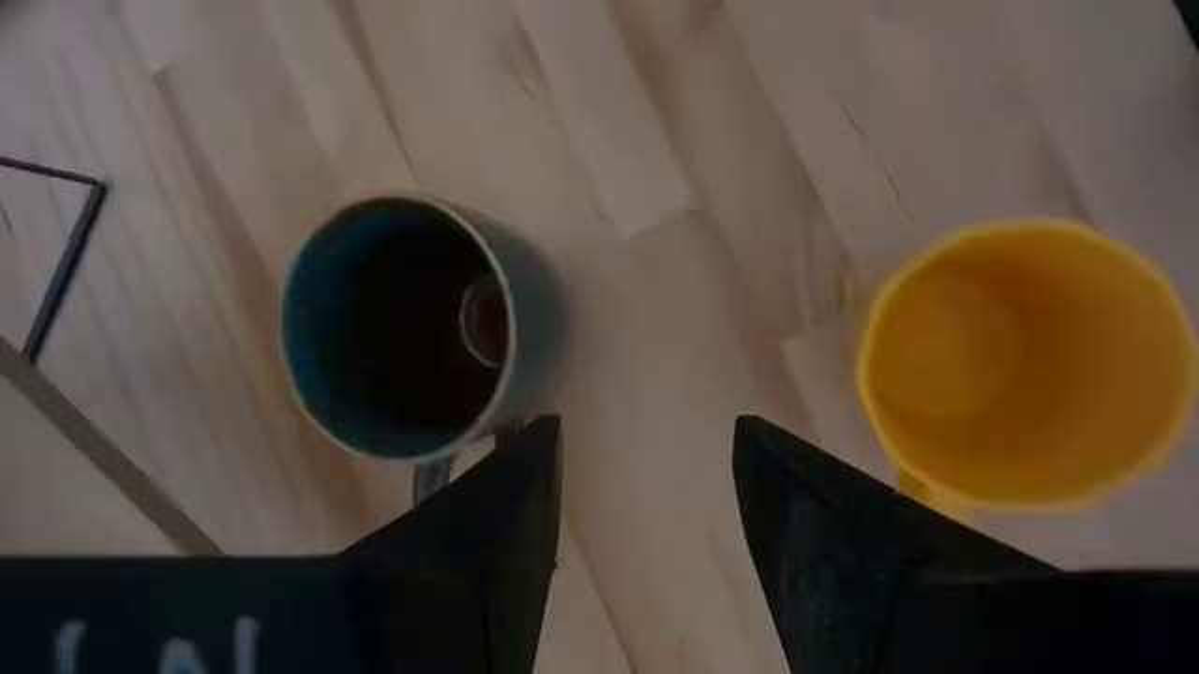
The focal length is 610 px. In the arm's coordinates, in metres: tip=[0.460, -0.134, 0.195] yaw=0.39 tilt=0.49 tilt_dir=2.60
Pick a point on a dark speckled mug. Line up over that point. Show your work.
Dark speckled mug: at (422, 306)
Spot straight below the gripper: (747, 396)
Offset right in the image ≈ -0.151 m
Offset up in the image ≈ 0.044 m
Image right, in the arm's axes = (cos(yaw), sin(yaw)) = (cos(0.39), sin(0.39)) = (0.925, 0.380)
Image up, in the arm's axes = (-sin(yaw), cos(yaw)) = (-0.380, 0.925)
Move = offset right × image right + offset up × image up = -0.151 × (0.925, 0.380) + 0.044 × (-0.380, 0.925) = (-0.156, -0.017) m
Target = tip + move = (0.460, -0.134) + (-0.156, -0.017) = (0.304, -0.151) m
Length of the move = √((-0.156)² + (-0.017)²) = 0.157 m
Lined up already (within 0.02 m)? 0.157 ≥ 0.02, so no
